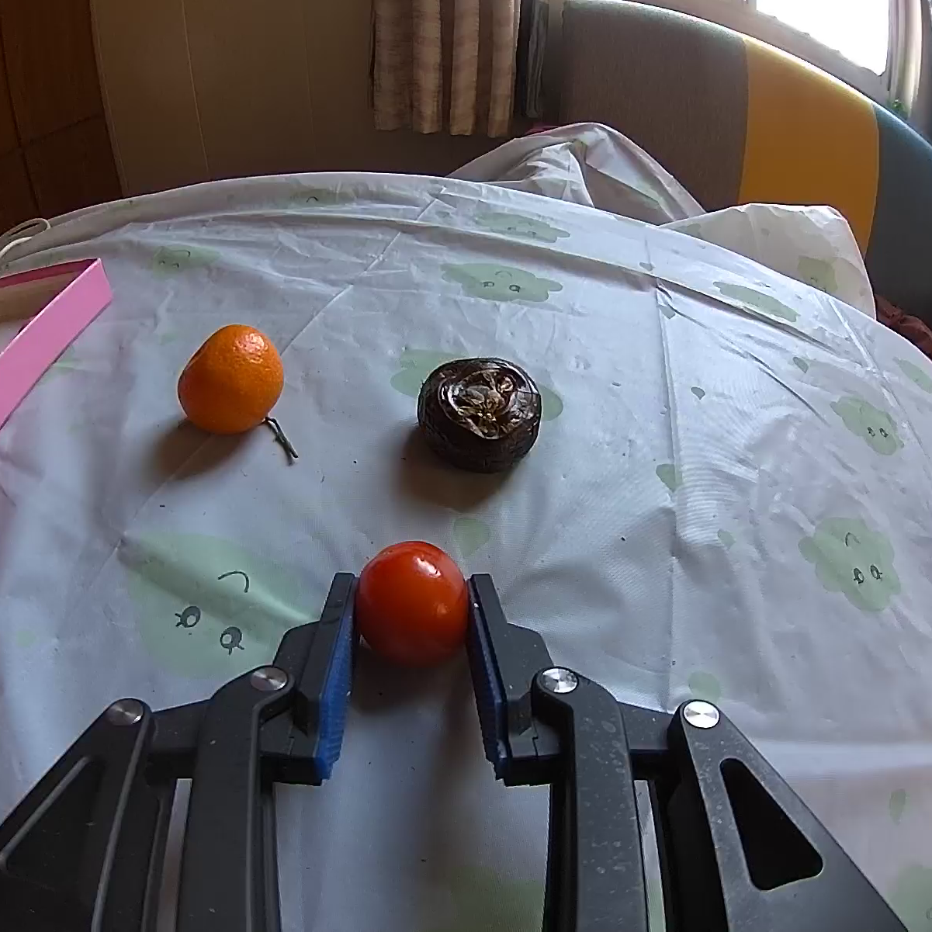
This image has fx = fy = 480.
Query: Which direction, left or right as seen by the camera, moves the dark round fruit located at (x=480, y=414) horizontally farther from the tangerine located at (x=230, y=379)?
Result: right
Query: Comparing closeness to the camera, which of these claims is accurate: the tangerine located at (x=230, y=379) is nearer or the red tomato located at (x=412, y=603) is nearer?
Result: the red tomato is nearer
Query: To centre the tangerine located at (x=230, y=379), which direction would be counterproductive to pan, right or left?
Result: right
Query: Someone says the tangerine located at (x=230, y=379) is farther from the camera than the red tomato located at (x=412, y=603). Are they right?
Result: yes
